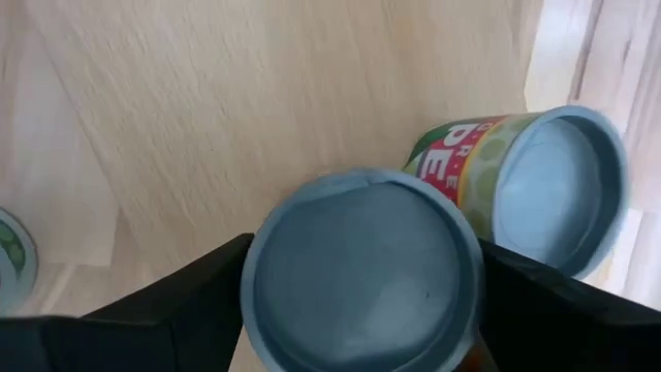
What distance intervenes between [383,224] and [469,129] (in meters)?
0.064

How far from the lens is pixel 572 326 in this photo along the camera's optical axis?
64 mm

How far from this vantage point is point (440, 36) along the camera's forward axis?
0.511ft

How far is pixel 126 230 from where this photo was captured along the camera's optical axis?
0.161 m

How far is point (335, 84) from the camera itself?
0.142 m

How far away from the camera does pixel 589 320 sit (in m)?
0.061

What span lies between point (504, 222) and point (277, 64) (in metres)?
0.102

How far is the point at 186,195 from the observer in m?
0.127

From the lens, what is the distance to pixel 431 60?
0.156m

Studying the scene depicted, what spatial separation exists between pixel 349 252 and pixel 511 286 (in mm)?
41

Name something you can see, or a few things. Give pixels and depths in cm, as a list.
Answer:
- can [362,274]: 9.1 cm

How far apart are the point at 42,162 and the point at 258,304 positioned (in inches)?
5.14

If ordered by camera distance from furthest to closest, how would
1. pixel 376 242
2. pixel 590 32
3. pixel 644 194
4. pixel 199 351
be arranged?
pixel 644 194
pixel 590 32
pixel 376 242
pixel 199 351

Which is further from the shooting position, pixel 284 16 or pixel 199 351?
pixel 284 16

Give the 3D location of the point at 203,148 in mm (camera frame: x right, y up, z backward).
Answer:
(-47, 15, -127)

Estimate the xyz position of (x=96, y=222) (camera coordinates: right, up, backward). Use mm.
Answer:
(-109, -16, -157)

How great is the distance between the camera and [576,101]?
24.6 cm

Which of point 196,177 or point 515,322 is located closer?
point 515,322
